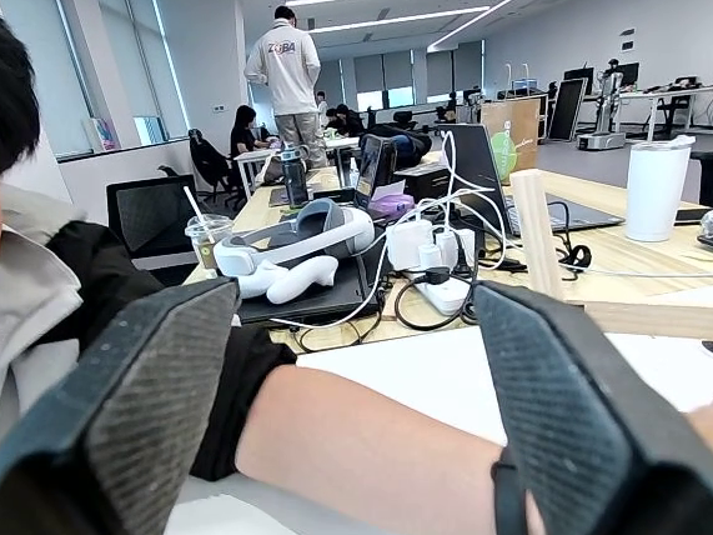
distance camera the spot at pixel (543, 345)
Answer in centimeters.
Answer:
6.5 cm
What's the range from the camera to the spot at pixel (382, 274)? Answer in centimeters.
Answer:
66.0 cm
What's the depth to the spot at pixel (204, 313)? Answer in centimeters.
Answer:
7.9 cm
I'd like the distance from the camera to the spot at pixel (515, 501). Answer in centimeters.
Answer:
19.4 cm
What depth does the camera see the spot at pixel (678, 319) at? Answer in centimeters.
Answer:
25.0 cm
